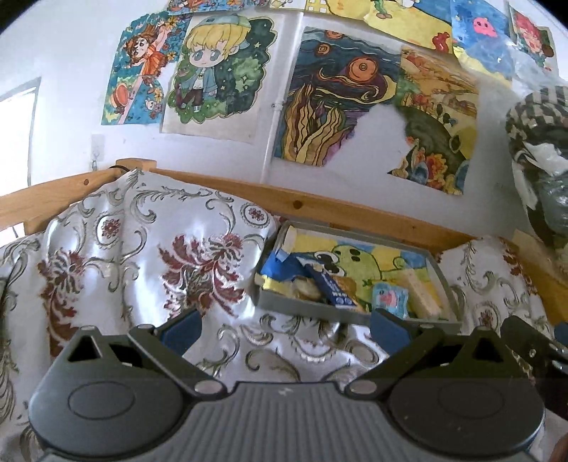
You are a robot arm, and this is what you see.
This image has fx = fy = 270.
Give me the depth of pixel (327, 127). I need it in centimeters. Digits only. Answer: 58.5
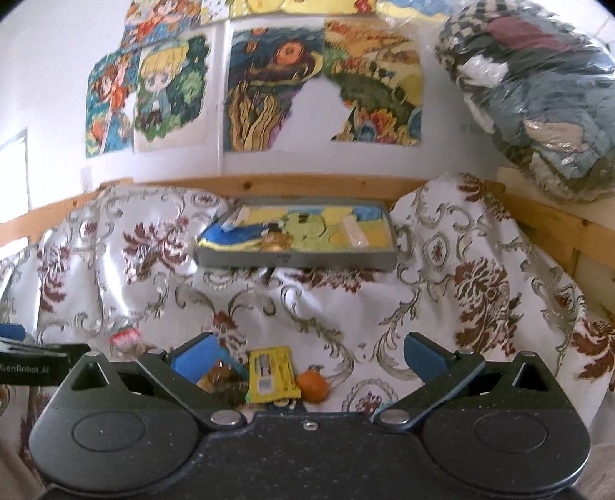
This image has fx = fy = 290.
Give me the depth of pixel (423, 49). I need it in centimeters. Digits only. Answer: 57.6
